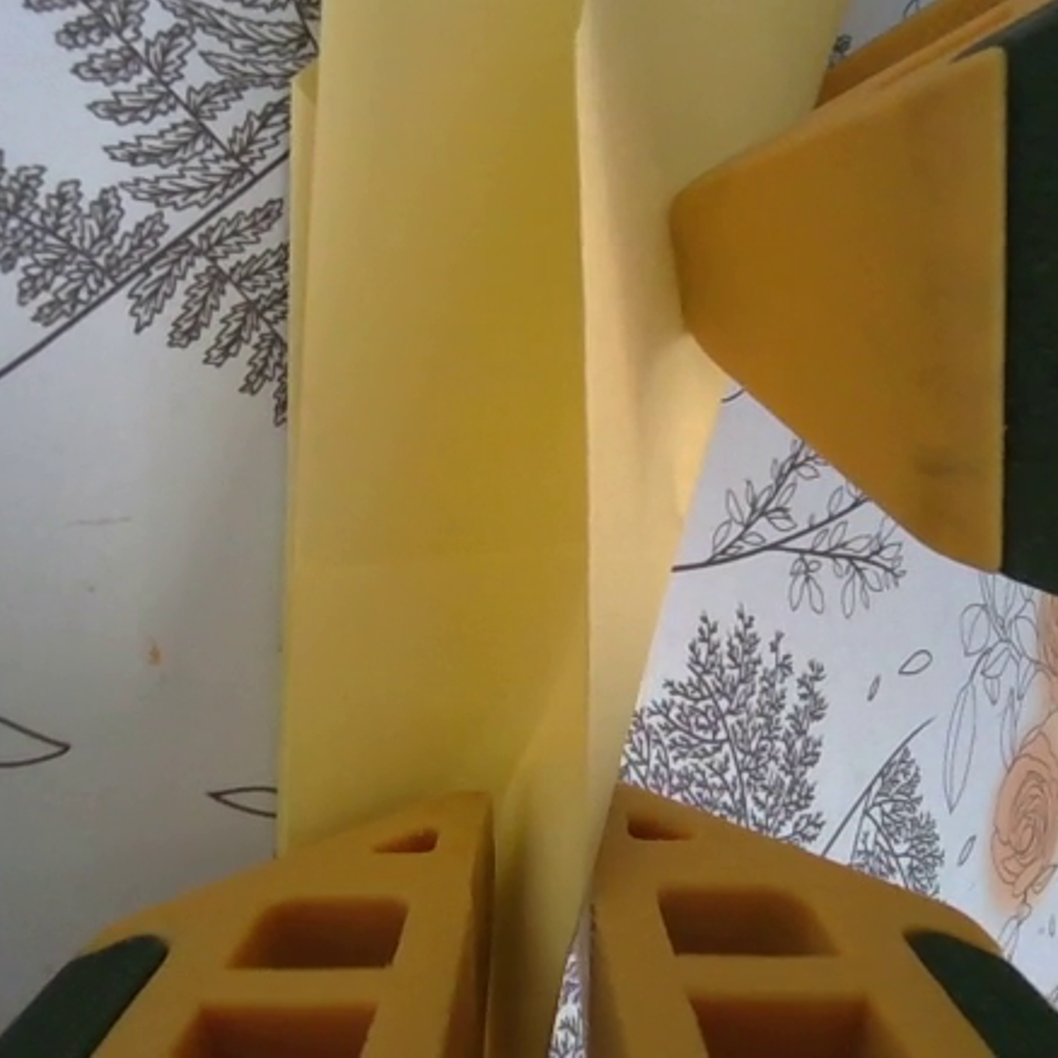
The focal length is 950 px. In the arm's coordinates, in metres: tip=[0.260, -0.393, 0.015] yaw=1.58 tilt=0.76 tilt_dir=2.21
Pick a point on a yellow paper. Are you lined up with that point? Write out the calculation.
Yellow paper: at (506, 399)
Where the gripper would land if lowered vertically: (533, 832)
Error right in the image ≈ -0.003 m
Error up in the image ≈ 0.043 m
Image right, in the arm's axes = (cos(yaw), sin(yaw)) = (cos(1.58), sin(1.58)) = (-0.009, 1.000)
Image up, in the arm's axes = (-sin(yaw), cos(yaw)) = (-1.000, -0.009)
Move = error right × image right + error up × image up = -0.003 × (-0.009, 1.000) + 0.043 × (-1.000, -0.009) = (-0.043, -0.003) m
Target = tip + move = (0.260, -0.393) + (-0.043, -0.003) = (0.217, -0.396) m
Distance to move = √((-0.043)² + (-0.003)²) = 0.043 m
Lined up (within 0.02 m)? 0.043 ≥ 0.02, so no
